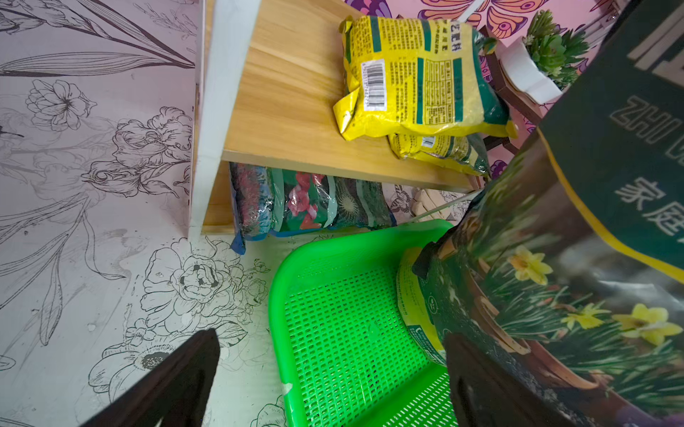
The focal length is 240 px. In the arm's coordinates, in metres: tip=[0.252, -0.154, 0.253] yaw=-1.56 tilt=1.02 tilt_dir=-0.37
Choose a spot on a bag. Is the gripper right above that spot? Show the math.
Bag: at (592, 221)
Where the gripper would land: (225, 336)
Gap right in the picture ≈ 0.159 m
Gap up in the picture ≈ 0.063 m
Picture right, in the arm's axes = (cos(yaw), sin(yaw)) = (cos(-1.56), sin(-1.56)) = (0.011, -1.000)
Picture up, in the arm's axes = (-sin(yaw), cos(yaw)) = (1.000, 0.011)
Move = gap right * picture right + gap up * picture up = 0.159 * (0.011, -1.000) + 0.063 * (1.000, 0.011) = (0.065, -0.158) m
Target = tip + move = (0.252, -0.154) + (0.065, -0.158) = (0.317, -0.312) m
Length of the move = sqrt(0.065^2 + (-0.158)^2) = 0.171 m
Lined up (within 0.02 m)? 0.171 >= 0.02, so no
